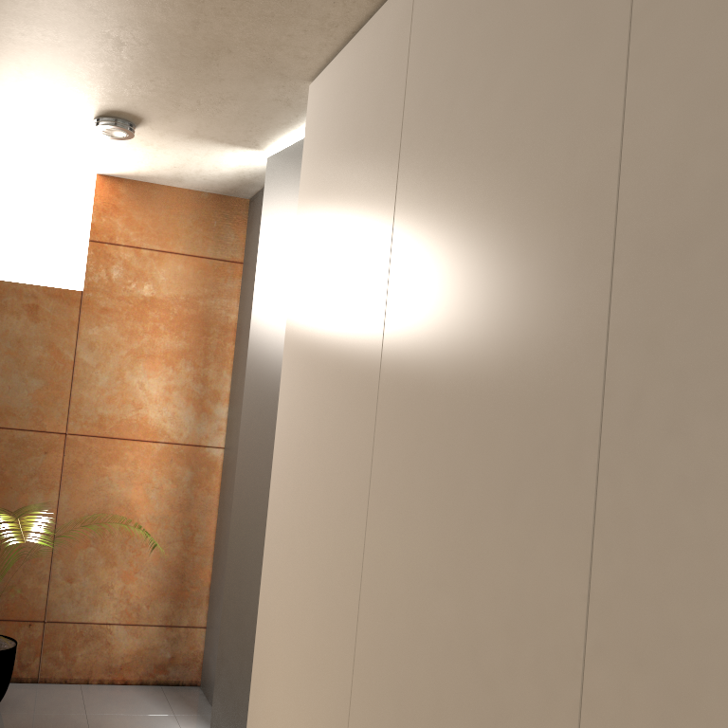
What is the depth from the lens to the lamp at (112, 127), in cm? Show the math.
Edges: (95, 125), (134, 130)
Real size across the view ≈ 16.3 cm
Size in pixels = √((134 - 95)² + (130 - 125)²) = 39 px
Focal length ≈ 840 px
Depth = focal length × real size / size in pixels = 840 × 16.3 / 39 = 351.1 cm
